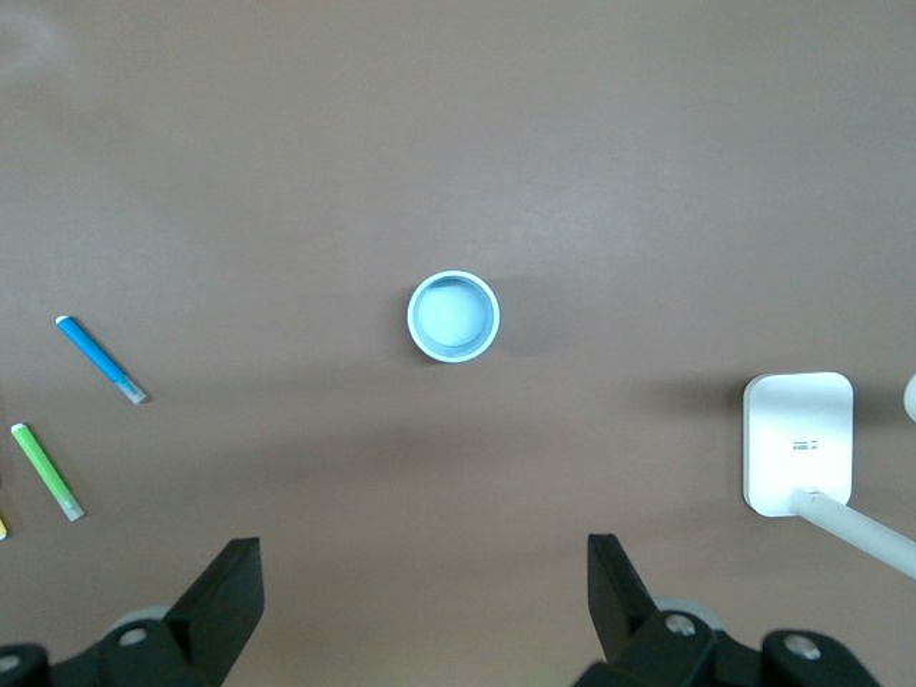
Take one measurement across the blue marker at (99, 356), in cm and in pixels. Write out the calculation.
Physical span ~ 13.3 cm
Edges: (59, 316), (143, 400)
Span in pixels = sqrt((143 - 59)**2 + (400 - 316)**2) = 119 px
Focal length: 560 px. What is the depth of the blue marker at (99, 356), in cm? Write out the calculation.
Depth = focal length * physical span / span in pixels = 560 * 13.3 / 119 = 62.6 cm
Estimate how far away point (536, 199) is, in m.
0.622
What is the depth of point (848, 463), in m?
0.633
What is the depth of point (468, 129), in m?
0.614
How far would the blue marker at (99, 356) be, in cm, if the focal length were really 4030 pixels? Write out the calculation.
Depth = focal length * physical span / span in pixels = 4030 * 13.3 / 119 = 450.4 cm
